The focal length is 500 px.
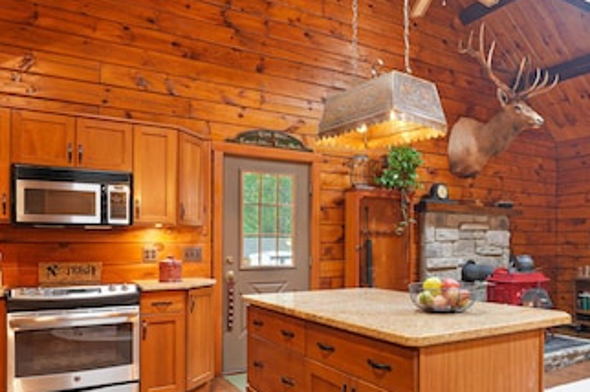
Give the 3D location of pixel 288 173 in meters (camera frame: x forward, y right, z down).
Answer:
(5.34, -0.04, -0.21)

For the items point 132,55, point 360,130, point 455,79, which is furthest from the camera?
point 455,79

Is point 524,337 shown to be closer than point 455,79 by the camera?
Yes

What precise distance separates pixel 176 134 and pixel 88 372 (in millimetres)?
1995

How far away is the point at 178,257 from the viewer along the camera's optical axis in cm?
468

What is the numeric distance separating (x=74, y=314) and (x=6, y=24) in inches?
94.2

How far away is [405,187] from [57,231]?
3464 mm

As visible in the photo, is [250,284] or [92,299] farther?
[250,284]

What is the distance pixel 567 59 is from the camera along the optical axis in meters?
6.57

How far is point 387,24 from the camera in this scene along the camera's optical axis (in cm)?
623

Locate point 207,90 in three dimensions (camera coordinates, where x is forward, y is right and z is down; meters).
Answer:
(5.04, -0.78, -0.95)

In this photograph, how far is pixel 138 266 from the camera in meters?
4.47

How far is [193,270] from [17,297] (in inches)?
62.5

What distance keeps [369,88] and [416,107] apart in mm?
257

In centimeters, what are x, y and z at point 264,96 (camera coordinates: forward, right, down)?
(530, -27, -97)

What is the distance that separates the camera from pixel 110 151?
4.13 meters

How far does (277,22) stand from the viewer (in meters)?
5.49

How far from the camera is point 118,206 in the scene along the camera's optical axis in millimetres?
4024

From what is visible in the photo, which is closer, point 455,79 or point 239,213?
point 239,213

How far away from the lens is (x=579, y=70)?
21.1 ft

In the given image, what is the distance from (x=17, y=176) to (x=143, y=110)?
1280 mm

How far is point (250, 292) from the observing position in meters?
4.94

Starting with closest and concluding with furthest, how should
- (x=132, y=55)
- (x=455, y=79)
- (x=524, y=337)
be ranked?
1. (x=524, y=337)
2. (x=132, y=55)
3. (x=455, y=79)
